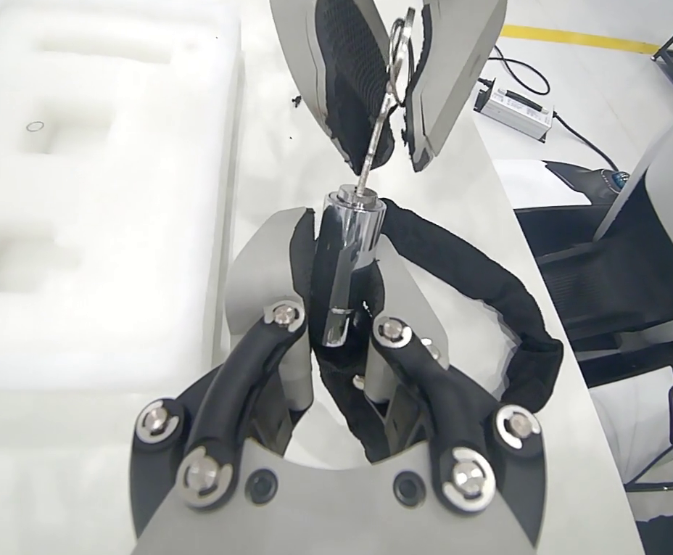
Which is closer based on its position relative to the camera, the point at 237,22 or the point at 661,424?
the point at 237,22

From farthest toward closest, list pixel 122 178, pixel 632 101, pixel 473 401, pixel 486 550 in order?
pixel 632 101 > pixel 122 178 > pixel 473 401 > pixel 486 550

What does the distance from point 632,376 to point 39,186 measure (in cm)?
73.4

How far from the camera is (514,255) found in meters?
0.289

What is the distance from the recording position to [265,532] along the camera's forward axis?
0.057 meters

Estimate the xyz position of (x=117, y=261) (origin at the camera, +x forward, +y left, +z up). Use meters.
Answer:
(0.183, 0.117, 0.008)

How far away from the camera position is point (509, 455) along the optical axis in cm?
6.8

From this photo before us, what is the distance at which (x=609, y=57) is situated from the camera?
155.0 cm

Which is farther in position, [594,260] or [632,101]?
[632,101]

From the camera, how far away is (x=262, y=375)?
0.081 meters

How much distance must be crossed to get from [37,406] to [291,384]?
0.175 meters

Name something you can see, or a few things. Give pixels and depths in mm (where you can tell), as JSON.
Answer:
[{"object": "small metal key", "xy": [391, 82]}, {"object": "white foam tray", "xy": [60, 159], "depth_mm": 199}, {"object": "chrome lock cylinder", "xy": [351, 249], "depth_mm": 103}]

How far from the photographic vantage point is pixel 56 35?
232mm

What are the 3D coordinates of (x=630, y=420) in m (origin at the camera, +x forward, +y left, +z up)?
(0.492, -0.423, -0.207)

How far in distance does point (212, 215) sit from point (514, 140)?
1305 mm

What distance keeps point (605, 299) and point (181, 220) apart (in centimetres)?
69.0

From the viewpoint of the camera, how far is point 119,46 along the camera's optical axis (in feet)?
0.795

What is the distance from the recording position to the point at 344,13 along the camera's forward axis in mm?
84
